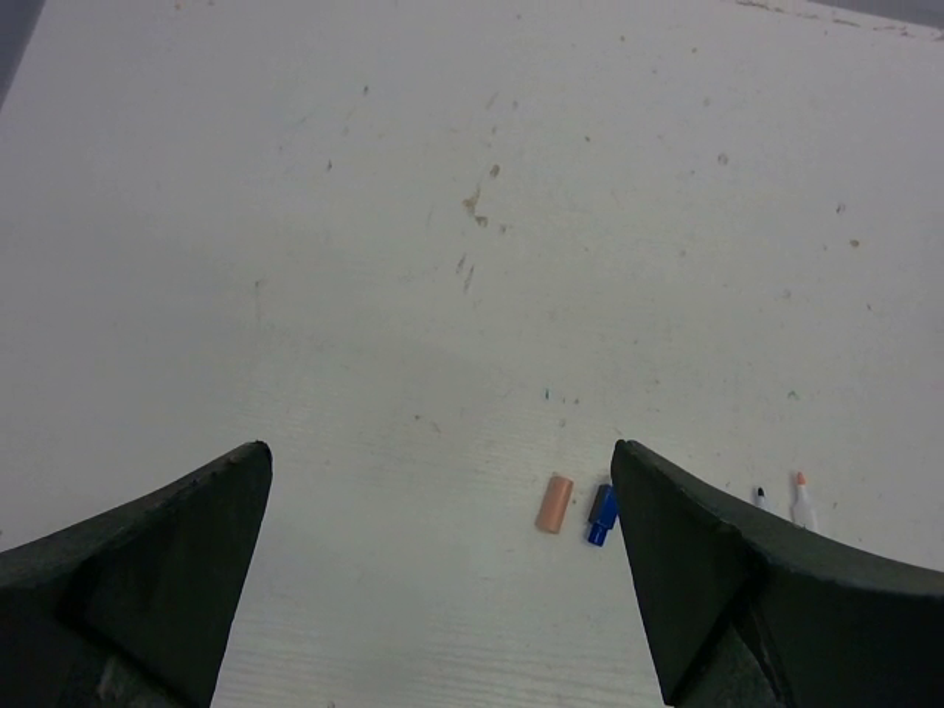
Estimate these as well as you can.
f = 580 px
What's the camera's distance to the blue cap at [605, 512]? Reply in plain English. About 31.6 centimetres from the camera.
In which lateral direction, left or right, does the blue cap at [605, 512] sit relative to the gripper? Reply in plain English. Hmm, right.
